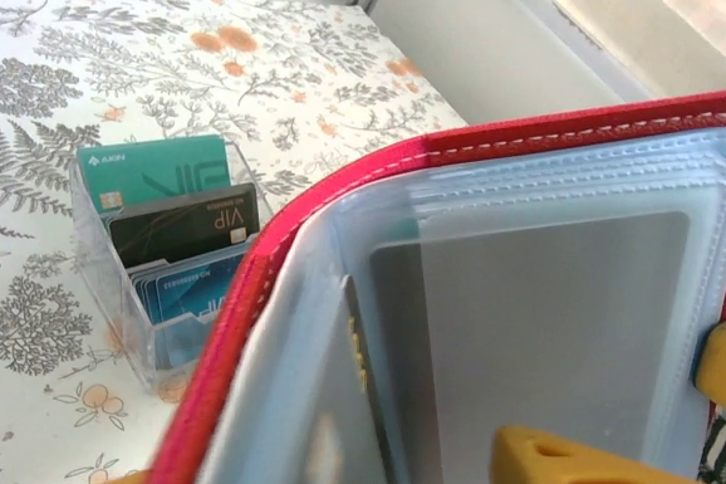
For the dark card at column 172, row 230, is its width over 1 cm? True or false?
true
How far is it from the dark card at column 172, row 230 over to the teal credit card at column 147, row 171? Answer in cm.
3.9 cm
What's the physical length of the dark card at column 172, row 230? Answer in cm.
8.8 cm
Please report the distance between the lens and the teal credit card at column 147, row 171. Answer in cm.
28.1 cm
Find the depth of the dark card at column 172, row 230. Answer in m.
0.276 m
